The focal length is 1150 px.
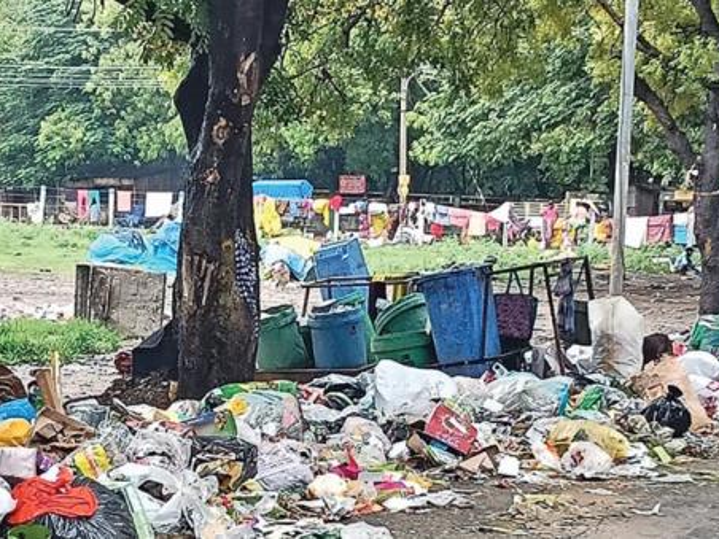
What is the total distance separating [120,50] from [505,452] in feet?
134

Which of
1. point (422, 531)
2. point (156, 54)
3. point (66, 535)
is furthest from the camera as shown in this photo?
point (156, 54)

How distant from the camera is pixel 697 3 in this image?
15.2m

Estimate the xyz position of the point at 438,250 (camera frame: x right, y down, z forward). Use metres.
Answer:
(2.20, -0.53, 32.05)

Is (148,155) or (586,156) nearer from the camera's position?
(586,156)

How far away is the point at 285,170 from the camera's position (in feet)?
160

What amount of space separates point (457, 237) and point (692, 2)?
22803 millimetres

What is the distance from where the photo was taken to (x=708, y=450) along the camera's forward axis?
28.8ft

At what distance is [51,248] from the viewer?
32.2 meters

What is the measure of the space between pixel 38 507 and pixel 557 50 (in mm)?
22412

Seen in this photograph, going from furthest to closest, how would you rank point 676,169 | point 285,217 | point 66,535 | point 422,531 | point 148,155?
point 148,155, point 285,217, point 676,169, point 422,531, point 66,535

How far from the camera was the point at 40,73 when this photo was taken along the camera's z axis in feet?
162

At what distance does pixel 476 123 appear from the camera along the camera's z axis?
3330 cm

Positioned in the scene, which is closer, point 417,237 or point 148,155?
point 417,237

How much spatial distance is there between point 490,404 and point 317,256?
4.63m

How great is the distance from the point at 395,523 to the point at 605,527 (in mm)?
1223

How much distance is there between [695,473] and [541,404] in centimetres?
142

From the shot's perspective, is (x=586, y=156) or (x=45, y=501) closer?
(x=45, y=501)

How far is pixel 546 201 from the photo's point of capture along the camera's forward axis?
4157cm

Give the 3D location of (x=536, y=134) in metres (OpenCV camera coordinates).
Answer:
(4.47, -3.41, 28.93)

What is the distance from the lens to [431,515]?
22.4ft

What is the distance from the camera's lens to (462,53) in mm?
13899

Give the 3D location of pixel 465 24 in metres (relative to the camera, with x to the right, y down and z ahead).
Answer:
(1.26, -2.92, 13.68)
